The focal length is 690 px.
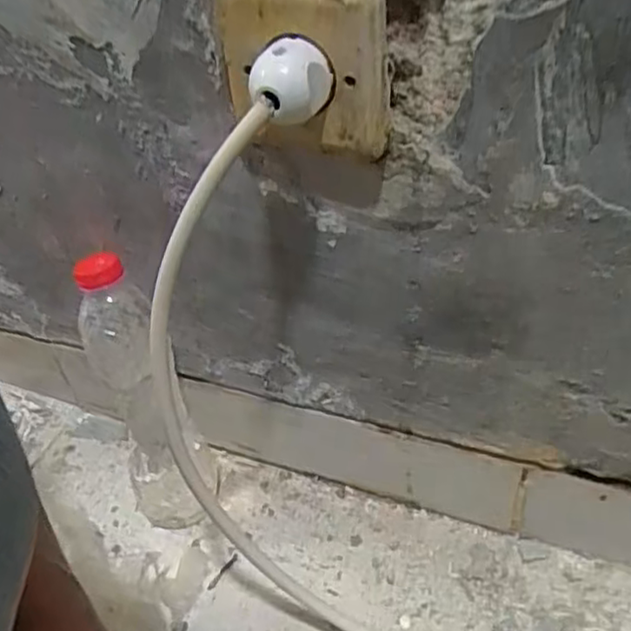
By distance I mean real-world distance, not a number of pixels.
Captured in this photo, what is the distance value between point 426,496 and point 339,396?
0.380 ft

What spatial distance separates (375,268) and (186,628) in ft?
0.984

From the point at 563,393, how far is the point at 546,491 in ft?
0.352

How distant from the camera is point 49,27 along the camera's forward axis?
1.204ft

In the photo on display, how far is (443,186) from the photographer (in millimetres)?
332

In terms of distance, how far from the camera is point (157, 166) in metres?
0.399

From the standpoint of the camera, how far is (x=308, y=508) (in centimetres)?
56.0

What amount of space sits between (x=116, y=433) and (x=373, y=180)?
1.290 feet

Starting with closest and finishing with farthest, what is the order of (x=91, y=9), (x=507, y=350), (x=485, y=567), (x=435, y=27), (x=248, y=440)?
(x=435, y=27) < (x=91, y=9) < (x=507, y=350) < (x=485, y=567) < (x=248, y=440)

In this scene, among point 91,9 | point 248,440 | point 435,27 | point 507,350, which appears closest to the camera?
point 435,27

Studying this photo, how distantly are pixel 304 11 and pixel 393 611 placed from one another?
39.8 cm

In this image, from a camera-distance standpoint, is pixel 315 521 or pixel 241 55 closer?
pixel 241 55

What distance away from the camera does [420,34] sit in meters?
0.298

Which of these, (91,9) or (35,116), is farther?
(35,116)

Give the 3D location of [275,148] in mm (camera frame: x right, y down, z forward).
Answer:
(-21, -85, 350)

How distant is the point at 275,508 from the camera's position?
1.842 ft

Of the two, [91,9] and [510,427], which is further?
[510,427]

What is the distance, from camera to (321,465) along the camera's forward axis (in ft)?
1.830

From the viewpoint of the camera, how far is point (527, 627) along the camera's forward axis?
1.554 feet

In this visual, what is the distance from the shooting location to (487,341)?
0.395 metres

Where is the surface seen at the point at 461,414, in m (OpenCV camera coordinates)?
(0.094, 0.064, 0.448)

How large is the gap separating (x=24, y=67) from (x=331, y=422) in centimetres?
31.1

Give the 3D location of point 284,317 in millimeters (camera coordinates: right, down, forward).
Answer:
(-20, 1, 446)
